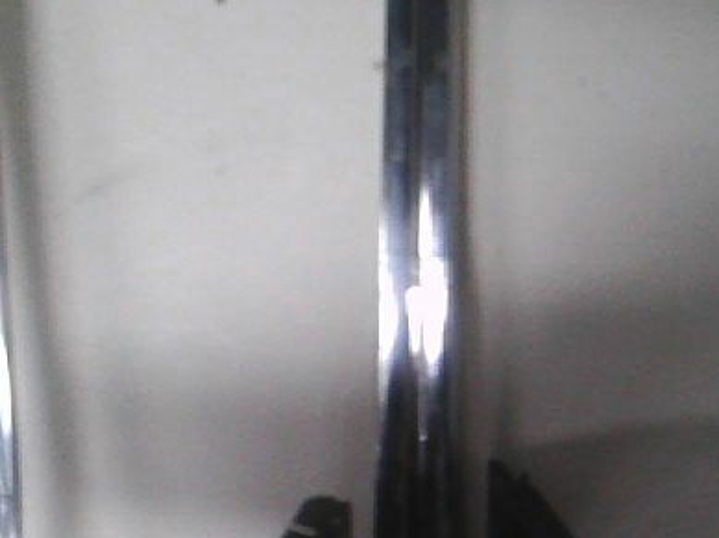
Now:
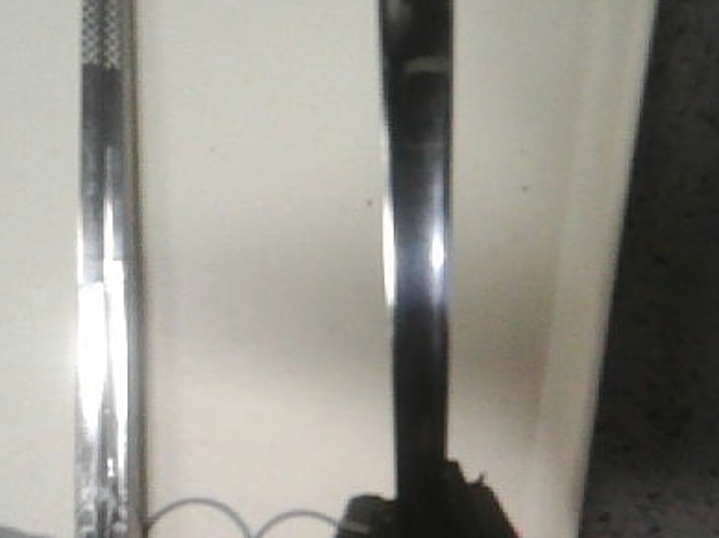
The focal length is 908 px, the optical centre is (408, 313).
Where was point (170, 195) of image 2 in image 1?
[517, 153]
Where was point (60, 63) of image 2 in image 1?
out of view
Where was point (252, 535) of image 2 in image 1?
out of view
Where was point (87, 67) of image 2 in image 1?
out of view
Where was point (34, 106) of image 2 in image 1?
[307, 25]
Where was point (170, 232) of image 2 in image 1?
[515, 210]
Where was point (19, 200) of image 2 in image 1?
[284, 171]
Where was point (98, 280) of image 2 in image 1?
[403, 285]
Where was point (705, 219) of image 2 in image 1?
out of view
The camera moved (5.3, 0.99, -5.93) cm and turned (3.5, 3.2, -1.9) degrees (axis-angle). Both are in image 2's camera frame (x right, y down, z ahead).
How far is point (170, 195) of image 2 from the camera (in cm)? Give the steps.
Match in image 1: (517, 153)
Lens distortion: small
Without the rotation = (517, 153) rotated by (-3.5, -3.2, 1.9) degrees = (469, 213)
Disparity in x = 469 - 170 = 299 px
Pixels from centre = 469 - 408 = 61 px
Depth = (focal length * move right - pixels from centre * move ahead) / disparity = (908 * 5.3 - 61 * (-5.93)) / 299 = (4812.4 - (-361.73)) / 299 = 5174.13 / 299 = 17.3 cm
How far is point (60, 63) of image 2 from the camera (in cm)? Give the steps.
Match in image 1: out of view, so can't triangulate
Depth: about 17.1 cm
